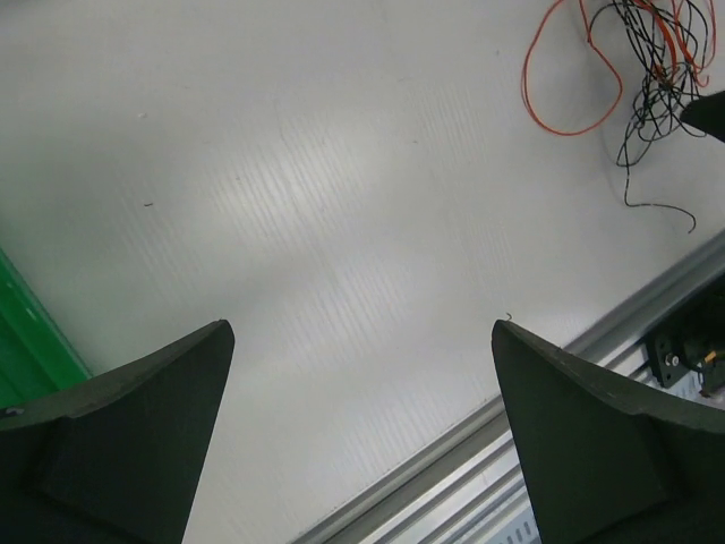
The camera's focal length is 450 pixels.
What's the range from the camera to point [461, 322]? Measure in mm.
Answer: About 359 millimetres
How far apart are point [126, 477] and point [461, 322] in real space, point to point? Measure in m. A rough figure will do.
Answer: About 0.30 metres
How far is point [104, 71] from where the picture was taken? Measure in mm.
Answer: About 251 millimetres
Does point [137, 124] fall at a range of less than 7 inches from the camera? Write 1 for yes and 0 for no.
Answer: 0
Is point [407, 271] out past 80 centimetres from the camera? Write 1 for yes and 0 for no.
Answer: 0
